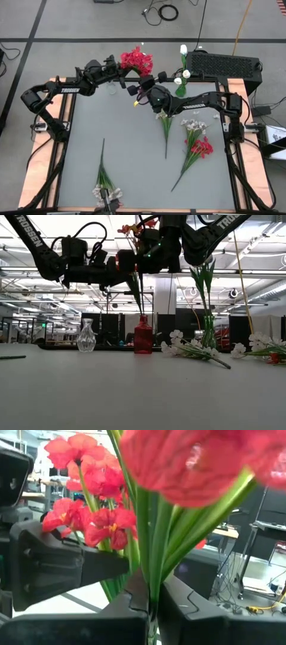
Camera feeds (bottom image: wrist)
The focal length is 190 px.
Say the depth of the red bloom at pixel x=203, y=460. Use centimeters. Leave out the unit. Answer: 6
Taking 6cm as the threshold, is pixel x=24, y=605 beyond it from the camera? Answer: Yes.
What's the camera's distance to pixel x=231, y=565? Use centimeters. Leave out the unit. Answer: 266
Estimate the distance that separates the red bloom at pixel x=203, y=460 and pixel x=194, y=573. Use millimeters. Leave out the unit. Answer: 2268
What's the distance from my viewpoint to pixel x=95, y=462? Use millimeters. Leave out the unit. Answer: 126
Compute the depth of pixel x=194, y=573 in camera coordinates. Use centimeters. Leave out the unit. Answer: 222
